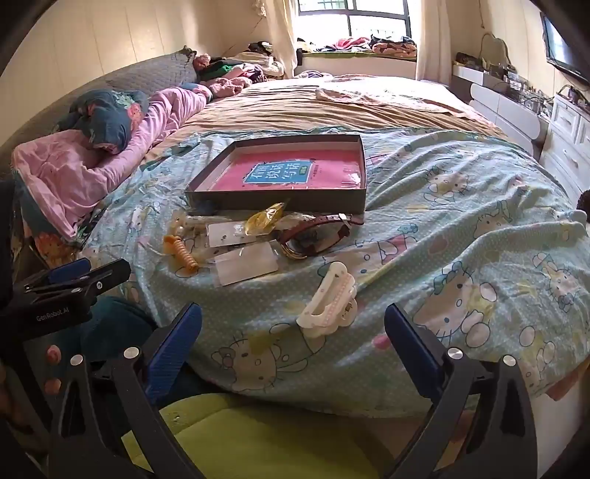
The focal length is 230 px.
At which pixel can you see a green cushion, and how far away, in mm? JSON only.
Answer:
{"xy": [257, 435], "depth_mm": 172}

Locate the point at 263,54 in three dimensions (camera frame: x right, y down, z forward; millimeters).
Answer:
(-338, -2158, 1917)

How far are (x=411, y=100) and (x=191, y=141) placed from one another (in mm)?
923

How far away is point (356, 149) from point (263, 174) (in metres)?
0.212

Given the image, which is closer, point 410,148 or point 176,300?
point 176,300

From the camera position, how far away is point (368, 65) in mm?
2017

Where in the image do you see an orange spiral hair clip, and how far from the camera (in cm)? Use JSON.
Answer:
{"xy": [182, 254], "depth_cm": 28.8}

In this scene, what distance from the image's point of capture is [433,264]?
230mm

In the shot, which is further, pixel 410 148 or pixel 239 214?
pixel 410 148

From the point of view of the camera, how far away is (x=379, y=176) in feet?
1.216

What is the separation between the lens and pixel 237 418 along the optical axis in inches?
7.47

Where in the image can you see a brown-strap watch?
[316, 230]

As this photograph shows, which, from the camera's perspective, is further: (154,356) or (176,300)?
(176,300)

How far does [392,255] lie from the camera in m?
0.251

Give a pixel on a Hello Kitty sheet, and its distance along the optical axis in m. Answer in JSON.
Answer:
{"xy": [460, 228], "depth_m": 0.247}

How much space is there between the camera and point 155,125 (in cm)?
74.9

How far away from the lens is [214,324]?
0.245m

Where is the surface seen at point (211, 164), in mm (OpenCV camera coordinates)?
(-173, -165, 436)

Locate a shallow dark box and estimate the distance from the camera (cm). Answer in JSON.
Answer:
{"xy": [280, 196], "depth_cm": 32.1}

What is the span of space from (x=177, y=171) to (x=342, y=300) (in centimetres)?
55.7

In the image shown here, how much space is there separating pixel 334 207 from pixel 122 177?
695 mm

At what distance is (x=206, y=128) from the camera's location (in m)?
0.808
